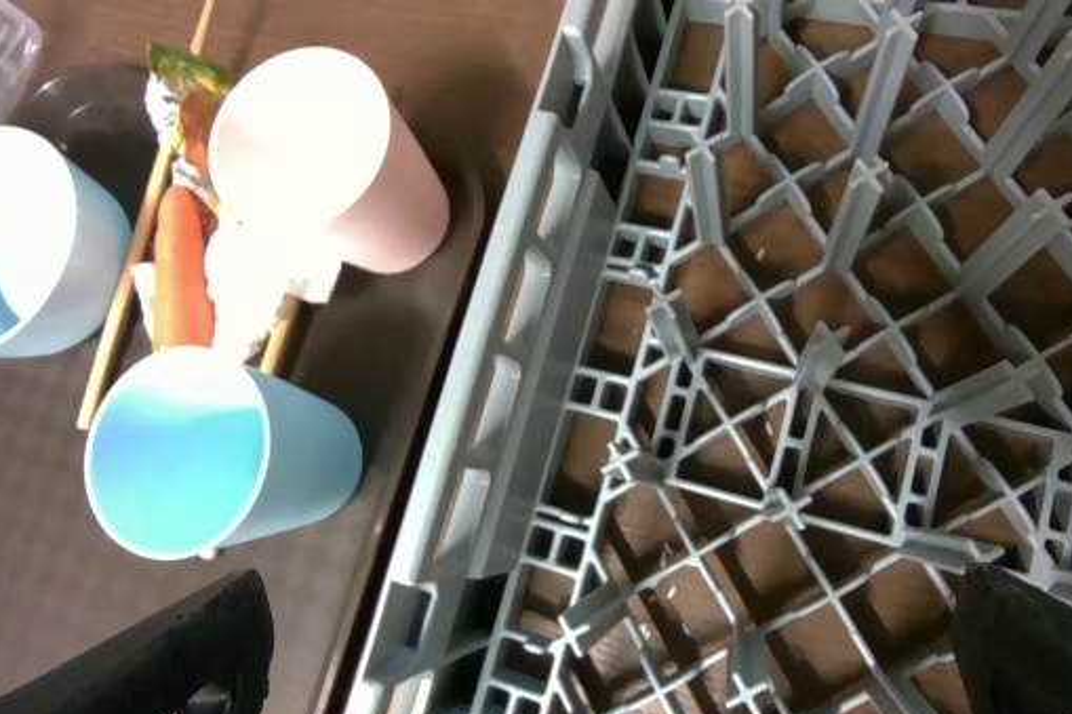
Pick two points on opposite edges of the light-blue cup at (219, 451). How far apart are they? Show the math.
True size ≈ 7.4 cm
Edges: (191, 347), (243, 540)
Size in pixels = √((243 − 191)² + (540 − 347)²) = 200 px
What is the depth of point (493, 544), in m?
0.258
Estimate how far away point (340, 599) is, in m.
0.311
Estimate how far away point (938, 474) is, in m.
0.263
